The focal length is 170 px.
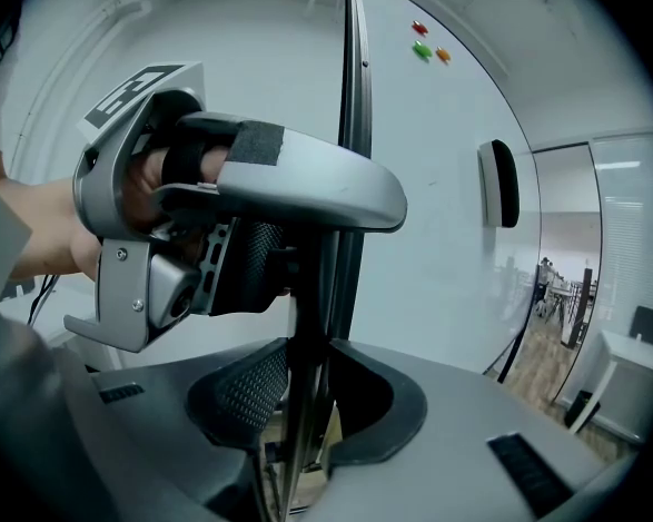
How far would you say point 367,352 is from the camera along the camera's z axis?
8.5cm

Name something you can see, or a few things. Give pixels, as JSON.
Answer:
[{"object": "black eraser", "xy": [501, 185]}]

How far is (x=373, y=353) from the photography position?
3.27 inches

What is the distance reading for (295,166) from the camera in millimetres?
66

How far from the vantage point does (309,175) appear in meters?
0.067

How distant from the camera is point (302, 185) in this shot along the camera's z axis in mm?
66

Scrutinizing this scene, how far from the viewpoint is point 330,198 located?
6.8 cm
